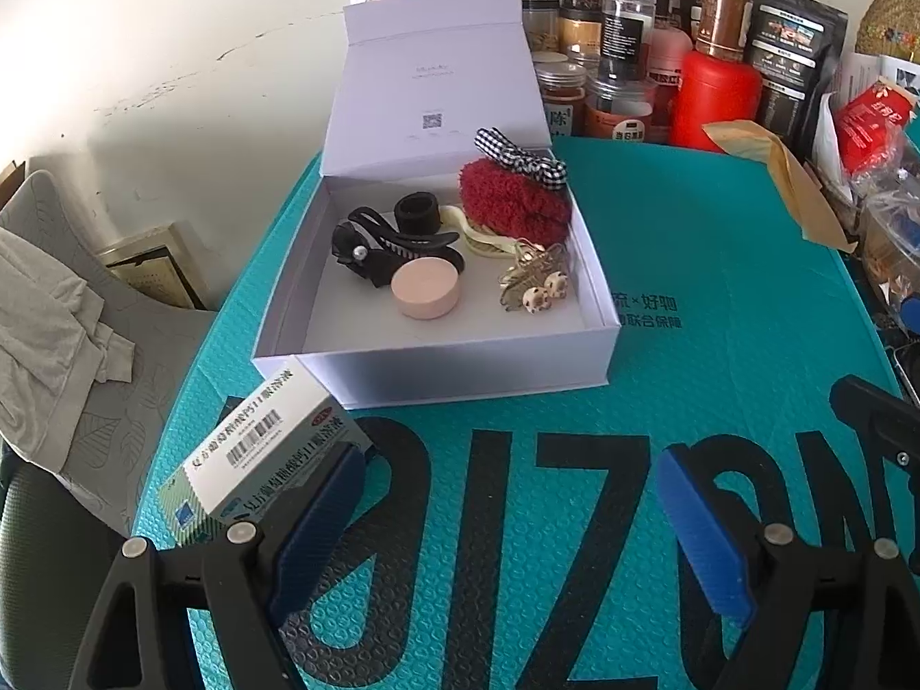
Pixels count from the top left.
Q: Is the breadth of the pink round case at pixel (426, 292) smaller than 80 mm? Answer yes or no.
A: Yes.
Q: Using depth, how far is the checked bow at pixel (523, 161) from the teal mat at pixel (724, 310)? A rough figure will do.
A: 210 mm.
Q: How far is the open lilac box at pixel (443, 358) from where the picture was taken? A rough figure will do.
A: 240 mm.
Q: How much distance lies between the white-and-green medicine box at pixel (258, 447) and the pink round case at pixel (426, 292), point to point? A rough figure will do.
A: 168 mm.
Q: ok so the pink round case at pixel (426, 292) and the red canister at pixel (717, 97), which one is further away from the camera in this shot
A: The red canister.
